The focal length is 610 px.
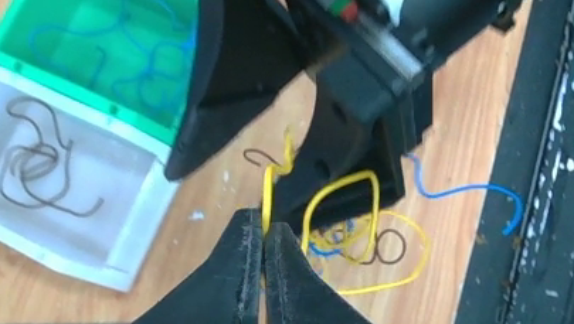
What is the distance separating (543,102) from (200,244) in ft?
1.02

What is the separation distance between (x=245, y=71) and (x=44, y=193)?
354 millimetres

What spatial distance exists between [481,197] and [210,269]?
1.433 ft

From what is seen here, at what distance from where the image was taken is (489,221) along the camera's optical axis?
1.664 feet

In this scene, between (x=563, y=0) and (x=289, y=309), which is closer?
(x=289, y=309)

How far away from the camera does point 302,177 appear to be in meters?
0.21

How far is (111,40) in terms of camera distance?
554 mm

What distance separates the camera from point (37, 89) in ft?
1.54

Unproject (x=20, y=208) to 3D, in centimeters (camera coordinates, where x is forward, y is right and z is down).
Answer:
(52.5, -23.3, 4.1)

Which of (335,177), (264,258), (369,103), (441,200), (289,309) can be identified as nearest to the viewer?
(289,309)

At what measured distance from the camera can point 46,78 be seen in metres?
0.47

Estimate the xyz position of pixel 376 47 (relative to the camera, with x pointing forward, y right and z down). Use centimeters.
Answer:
(17.7, 2.5, -3.3)

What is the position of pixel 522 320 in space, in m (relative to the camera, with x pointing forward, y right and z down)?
(0.488, 0.185, 0.125)

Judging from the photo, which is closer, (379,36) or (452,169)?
(379,36)

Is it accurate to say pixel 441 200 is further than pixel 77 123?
No

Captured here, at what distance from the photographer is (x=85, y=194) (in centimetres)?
53.0

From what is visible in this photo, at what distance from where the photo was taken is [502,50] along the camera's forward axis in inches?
20.71

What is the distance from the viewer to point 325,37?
7.68 inches

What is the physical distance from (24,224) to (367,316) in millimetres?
291

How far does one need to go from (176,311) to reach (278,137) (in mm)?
445

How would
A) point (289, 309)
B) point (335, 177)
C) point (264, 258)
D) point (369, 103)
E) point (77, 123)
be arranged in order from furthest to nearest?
1. point (77, 123)
2. point (335, 177)
3. point (369, 103)
4. point (264, 258)
5. point (289, 309)

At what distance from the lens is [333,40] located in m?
0.19

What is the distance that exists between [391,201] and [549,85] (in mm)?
329
